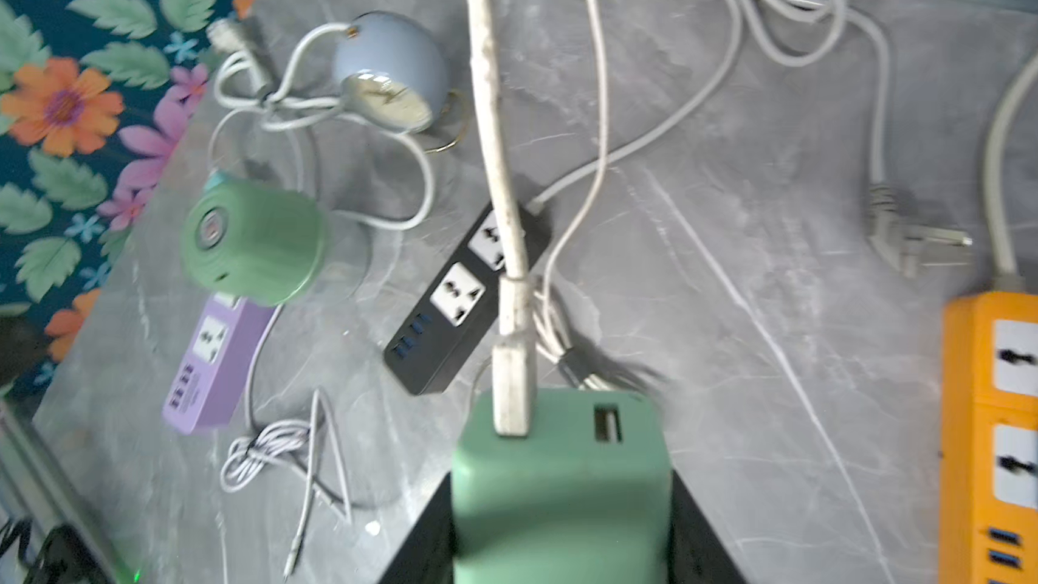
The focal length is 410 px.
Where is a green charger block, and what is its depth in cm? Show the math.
Pixel: (559, 497)
Opposite edges: (453, 512), (671, 512)
Size in pixels = 671 - 453 = 218 px
Physical size ~ 3.9 cm
Depth = focal length * physical size / size in pixels = 410 * 3.9 / 218 = 7.3 cm
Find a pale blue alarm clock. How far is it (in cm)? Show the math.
Pixel: (389, 62)
Opposite edges: (368, 119), (419, 25)
Size in pixels = sqrt((419 - 368)**2 + (119 - 25)**2) = 107 px
Physical size ~ 8.5 cm
Depth = focal length * physical size / size in pixels = 410 * 8.5 / 107 = 32.6 cm
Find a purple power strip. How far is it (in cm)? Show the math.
Pixel: (219, 355)
Opposite edges: (185, 354), (245, 378)
Size in pixels = sqrt((245 - 185)**2 + (378 - 354)**2) = 65 px
Physical size ~ 6.0 cm
Depth = focal length * physical size / size in pixels = 410 * 6.0 / 65 = 37.8 cm
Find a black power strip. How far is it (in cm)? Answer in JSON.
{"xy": [442, 330], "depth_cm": 31.6}
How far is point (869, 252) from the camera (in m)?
0.264
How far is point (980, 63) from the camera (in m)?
0.263
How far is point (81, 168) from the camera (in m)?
0.510
